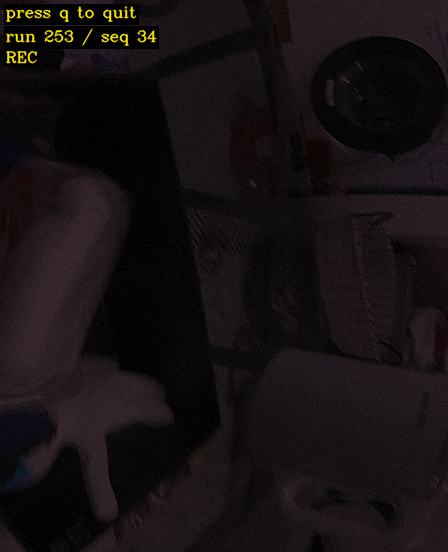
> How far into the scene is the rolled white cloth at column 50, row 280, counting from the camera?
3.7 inches
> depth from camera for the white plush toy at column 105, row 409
6.0 inches
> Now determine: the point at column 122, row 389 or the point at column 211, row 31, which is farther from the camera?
the point at column 211, row 31
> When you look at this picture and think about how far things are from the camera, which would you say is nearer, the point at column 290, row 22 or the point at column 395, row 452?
the point at column 395, row 452
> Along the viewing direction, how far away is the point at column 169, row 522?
11.2 inches
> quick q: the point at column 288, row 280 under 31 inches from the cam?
yes
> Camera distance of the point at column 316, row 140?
48.3 inches
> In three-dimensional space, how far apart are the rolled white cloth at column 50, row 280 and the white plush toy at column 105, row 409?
3.3 inches
